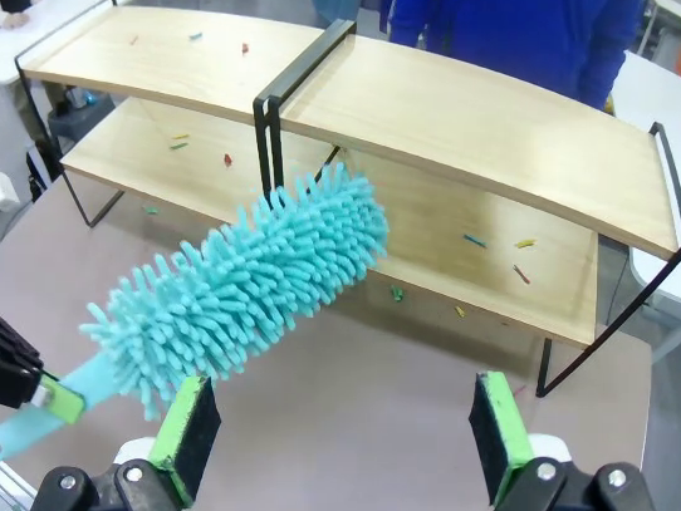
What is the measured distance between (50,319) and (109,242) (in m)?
0.17

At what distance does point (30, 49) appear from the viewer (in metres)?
0.47

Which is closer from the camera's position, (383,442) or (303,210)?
(303,210)

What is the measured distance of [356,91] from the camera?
0.43 m

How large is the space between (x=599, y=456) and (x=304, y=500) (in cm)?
42.2

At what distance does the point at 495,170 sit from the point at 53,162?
201.5 centimetres

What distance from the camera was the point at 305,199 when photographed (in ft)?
1.28

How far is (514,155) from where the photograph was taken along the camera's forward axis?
383mm

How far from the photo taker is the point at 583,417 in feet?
1.88

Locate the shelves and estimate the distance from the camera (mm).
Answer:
(463, 116), 411 mm

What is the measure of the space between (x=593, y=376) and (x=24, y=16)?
220.5cm

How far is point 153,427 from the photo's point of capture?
1.803 feet

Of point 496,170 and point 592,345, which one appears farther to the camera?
point 592,345

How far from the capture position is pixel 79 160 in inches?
24.55

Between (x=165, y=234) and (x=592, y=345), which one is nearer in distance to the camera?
(x=592, y=345)

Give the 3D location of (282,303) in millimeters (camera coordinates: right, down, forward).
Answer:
(-47, 38, 358)

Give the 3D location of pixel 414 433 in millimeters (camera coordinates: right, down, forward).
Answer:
(98, 236, 564)

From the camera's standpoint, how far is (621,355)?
630 millimetres

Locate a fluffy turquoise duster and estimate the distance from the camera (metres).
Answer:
(250,283), 0.342 metres
